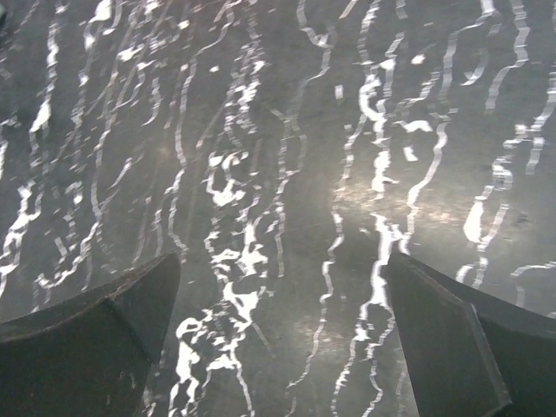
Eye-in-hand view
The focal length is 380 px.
delta depth point 130,199 vs point 443,115?
A: 116 millimetres
B: 57 millimetres
C: 28 millimetres
B

From this vantage point, how far off is point 102,225?
A: 622 millimetres
B: 323 millimetres
B

Camera-to-point 50,167 range?
A: 165 millimetres
B: 39 millimetres
C: 339 millimetres
D: 81 millimetres
C

